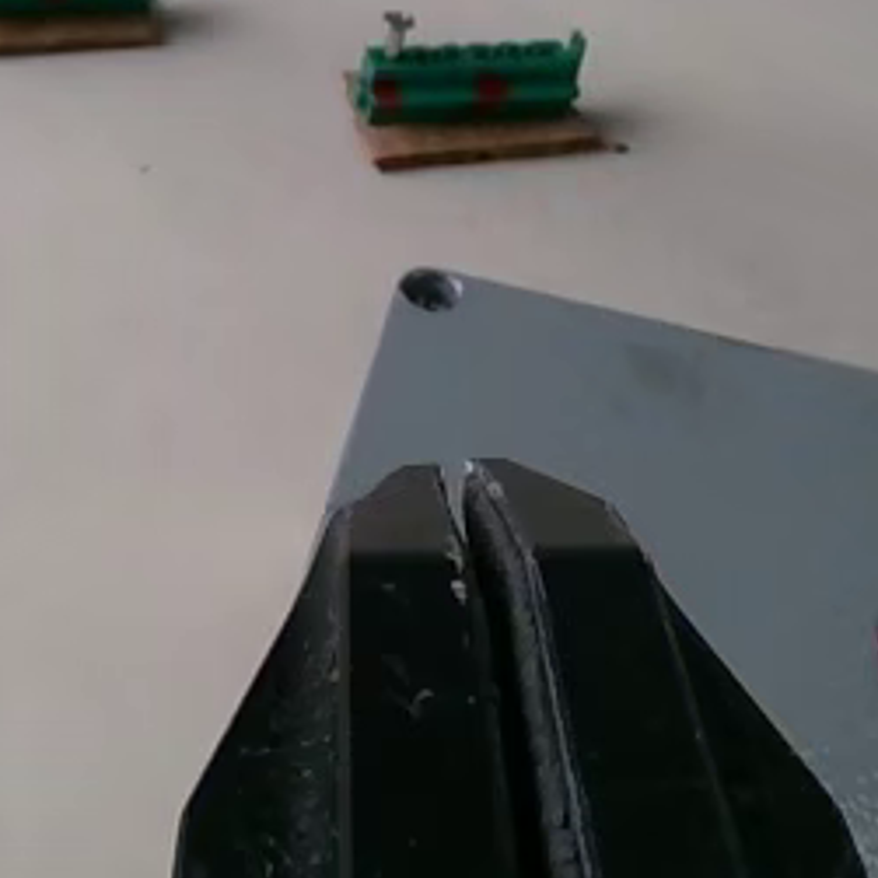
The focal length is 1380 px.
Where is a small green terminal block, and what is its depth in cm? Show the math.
Pixel: (407, 85)
Endpoints: (360, 65), (575, 90)
Size in the image = sqrt((575 - 360)**2 + (90 - 65)**2) = 216 px
Real size ~ 4.6 cm
Depth = focal length * real size / size in the image = 1380 * 4.6 / 216 = 29.4 cm
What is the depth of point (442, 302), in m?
0.182
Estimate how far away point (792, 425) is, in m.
0.168
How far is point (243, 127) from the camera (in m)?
0.283
